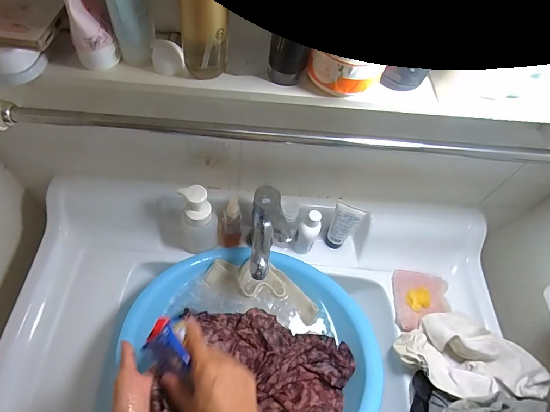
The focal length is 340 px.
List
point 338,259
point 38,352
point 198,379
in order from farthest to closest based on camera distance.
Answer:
1. point 338,259
2. point 38,352
3. point 198,379

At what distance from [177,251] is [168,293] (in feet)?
0.315

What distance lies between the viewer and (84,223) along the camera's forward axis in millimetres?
609

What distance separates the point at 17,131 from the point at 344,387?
711 mm

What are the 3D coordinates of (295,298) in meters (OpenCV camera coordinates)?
(0.035, 0.165, 0.620)

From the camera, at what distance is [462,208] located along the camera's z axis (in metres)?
0.686

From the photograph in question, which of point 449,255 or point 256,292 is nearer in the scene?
point 256,292

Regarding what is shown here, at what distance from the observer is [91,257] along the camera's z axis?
1.990ft

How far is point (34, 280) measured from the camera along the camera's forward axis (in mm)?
558

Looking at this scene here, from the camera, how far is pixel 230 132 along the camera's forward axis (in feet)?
1.354

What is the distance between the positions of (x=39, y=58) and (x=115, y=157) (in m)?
0.485

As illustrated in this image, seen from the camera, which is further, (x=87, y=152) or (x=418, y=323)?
(x=87, y=152)

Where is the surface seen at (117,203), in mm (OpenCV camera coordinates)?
(-302, -5, 626)

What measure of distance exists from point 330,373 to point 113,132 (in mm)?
655

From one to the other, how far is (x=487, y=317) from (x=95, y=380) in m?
0.672

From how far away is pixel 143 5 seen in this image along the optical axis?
29.8cm

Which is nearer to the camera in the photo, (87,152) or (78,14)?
(78,14)

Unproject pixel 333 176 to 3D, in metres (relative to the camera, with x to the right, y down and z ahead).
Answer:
(0.106, -0.055, 0.653)

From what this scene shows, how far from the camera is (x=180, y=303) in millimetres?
584

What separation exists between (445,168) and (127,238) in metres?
0.589

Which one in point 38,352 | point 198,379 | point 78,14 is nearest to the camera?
point 78,14

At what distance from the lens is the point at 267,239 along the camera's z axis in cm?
56.2

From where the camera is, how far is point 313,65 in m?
0.335
